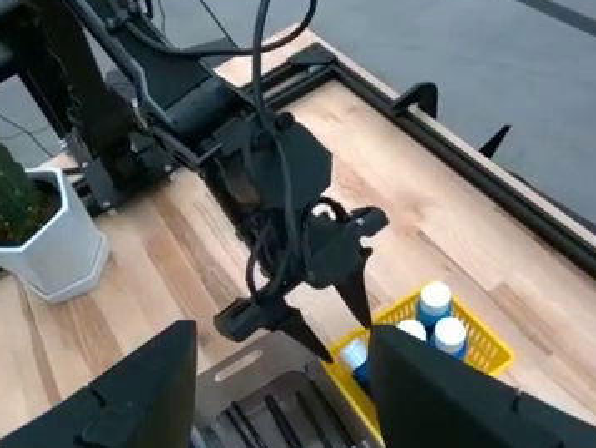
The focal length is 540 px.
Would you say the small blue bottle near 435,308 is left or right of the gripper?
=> right
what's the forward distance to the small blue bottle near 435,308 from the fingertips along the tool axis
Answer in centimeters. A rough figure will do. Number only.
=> 36
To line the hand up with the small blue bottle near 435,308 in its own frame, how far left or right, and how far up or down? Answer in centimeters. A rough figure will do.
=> 18 to the right, 17 down
